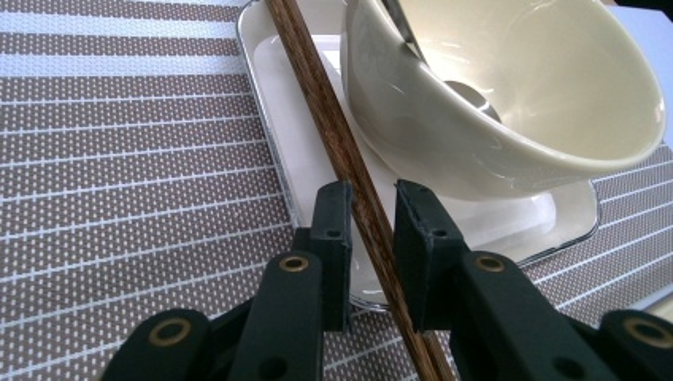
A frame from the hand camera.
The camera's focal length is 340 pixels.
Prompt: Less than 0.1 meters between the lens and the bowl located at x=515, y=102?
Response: No

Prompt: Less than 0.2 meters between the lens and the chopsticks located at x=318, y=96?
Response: Yes

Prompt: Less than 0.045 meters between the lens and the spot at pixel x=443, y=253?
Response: No

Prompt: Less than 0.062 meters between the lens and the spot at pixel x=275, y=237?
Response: No

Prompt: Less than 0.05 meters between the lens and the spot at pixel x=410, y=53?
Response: No

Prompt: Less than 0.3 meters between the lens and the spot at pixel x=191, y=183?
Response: Yes

